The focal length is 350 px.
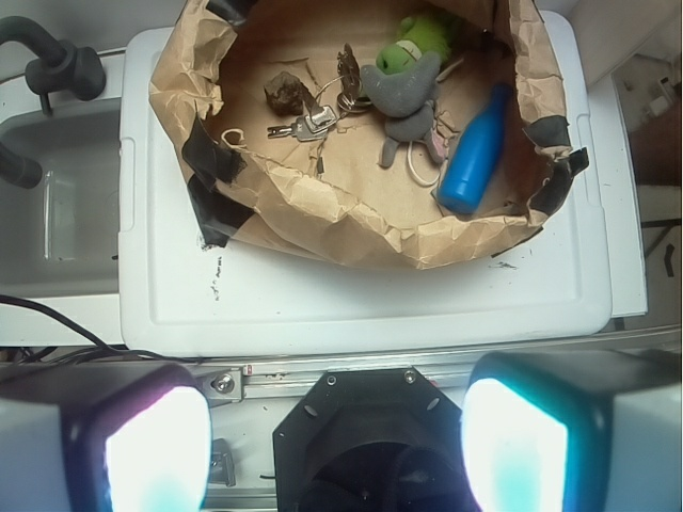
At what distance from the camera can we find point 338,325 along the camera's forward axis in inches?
11.06

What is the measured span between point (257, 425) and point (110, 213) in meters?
0.224

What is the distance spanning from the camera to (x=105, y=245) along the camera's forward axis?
307mm

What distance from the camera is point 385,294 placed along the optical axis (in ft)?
0.924

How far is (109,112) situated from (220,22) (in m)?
0.174

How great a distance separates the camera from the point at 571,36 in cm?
29.5

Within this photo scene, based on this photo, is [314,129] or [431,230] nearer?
[431,230]

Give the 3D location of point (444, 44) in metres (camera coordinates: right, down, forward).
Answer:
(0.098, -0.177, 0.276)

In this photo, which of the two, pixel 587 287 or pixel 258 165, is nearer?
pixel 258 165

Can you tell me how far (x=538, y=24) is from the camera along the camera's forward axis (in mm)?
195

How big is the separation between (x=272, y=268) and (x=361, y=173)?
10.7 centimetres

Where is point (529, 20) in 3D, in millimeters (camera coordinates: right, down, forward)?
(122, -144, 194)

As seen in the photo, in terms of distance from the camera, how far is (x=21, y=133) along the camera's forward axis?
1.040ft

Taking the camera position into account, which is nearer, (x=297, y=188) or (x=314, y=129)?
(x=297, y=188)

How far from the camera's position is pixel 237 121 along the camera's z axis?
0.296 metres

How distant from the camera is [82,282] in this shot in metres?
0.306

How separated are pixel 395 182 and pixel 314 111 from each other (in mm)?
90

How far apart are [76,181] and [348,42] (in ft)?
0.907

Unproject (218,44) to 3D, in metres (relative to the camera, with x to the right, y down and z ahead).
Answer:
(-0.065, -0.133, 0.209)

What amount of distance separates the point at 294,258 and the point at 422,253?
120mm

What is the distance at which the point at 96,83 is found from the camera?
0.300 m
